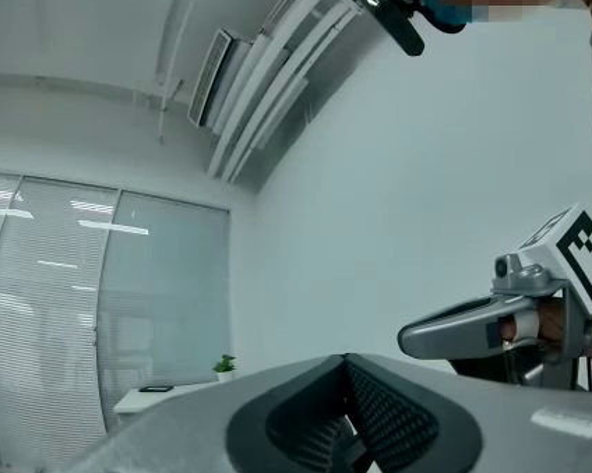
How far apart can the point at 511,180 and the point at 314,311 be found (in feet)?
3.952

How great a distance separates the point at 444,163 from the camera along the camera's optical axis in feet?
2.405

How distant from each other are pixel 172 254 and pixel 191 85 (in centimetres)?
184.4

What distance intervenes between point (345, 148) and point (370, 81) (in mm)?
535

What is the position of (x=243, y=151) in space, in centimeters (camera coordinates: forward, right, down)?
(214.3, -55.2, -87.8)

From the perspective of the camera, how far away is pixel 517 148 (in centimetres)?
48.2

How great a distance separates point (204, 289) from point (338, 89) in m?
2.094

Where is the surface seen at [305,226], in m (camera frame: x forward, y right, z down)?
(1.530, 0.064, -0.072)

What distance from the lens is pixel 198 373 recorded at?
61.42 inches

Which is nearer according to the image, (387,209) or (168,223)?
(387,209)

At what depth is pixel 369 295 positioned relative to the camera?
94.1 centimetres

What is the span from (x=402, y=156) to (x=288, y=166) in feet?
4.030

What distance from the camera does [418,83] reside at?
906 mm

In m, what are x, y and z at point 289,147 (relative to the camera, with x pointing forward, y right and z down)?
(2.067, -0.079, -0.895)

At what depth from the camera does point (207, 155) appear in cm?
247.8

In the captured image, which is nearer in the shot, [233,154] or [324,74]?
[324,74]

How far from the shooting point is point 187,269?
6.250 ft

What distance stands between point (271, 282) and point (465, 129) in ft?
5.597

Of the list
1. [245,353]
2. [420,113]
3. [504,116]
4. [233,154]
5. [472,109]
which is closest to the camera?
[504,116]

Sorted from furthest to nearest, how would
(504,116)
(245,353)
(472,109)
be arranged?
(245,353) > (472,109) > (504,116)

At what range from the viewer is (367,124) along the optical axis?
1179mm

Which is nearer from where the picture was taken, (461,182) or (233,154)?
(461,182)

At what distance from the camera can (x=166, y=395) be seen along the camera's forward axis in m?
1.115
